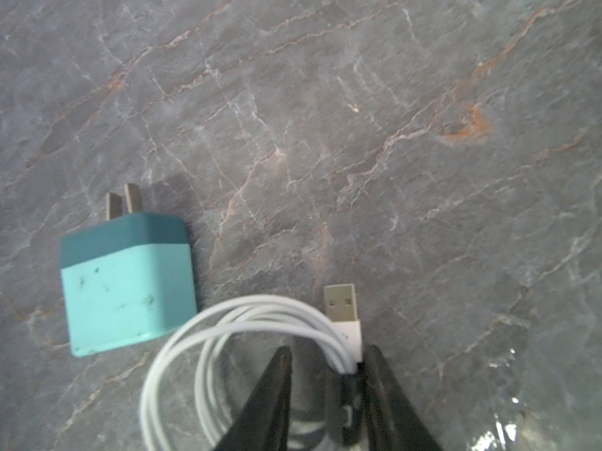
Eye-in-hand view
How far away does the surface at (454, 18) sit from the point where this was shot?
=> 10.0 centimetres
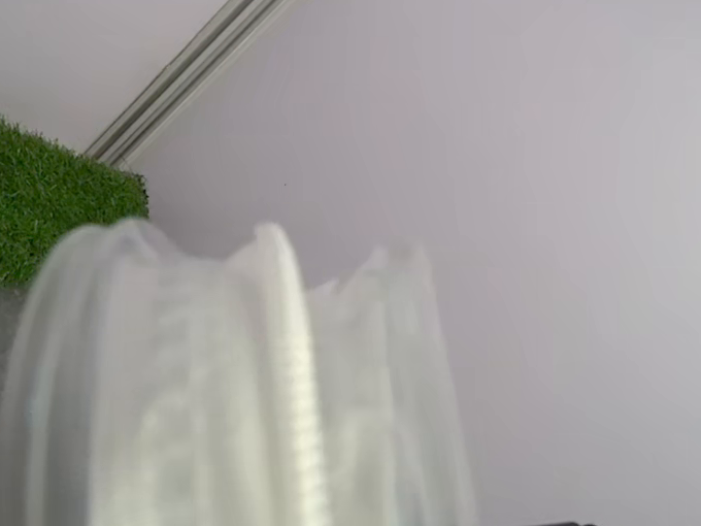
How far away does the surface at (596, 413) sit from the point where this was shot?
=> 72.1 centimetres
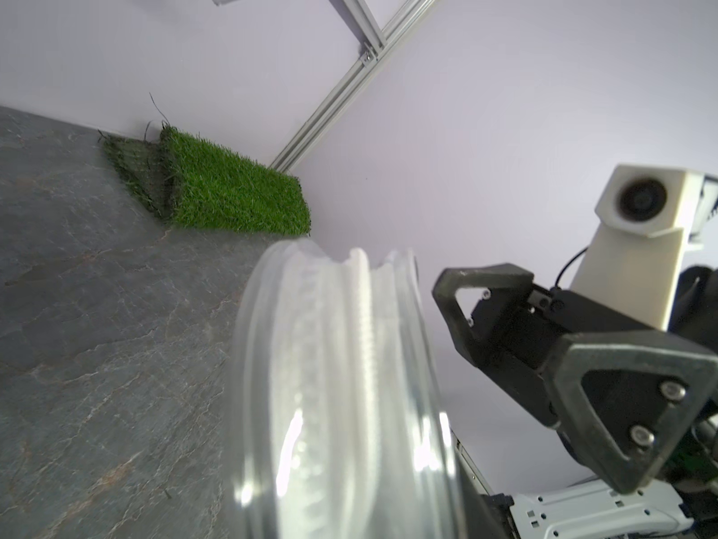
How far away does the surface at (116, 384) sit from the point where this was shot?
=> 29.0 centimetres
